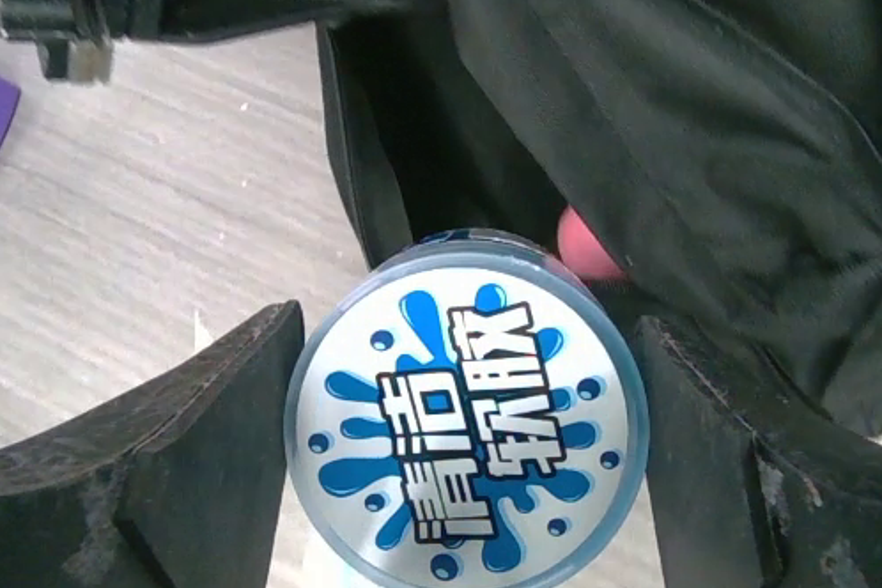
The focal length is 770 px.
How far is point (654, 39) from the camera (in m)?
0.179
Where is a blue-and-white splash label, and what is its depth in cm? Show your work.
Pixel: (468, 413)
Edge pixels: (288, 447), (628, 413)
Size in the image = sqrt((628 - 288)**2 + (447 - 413)**2) = 342 px
Actual size ~ 5.7 cm
Depth = focal length * actual size / size in the image = 770 * 5.7 / 342 = 12.8 cm
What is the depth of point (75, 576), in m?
0.065
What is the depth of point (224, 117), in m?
0.414
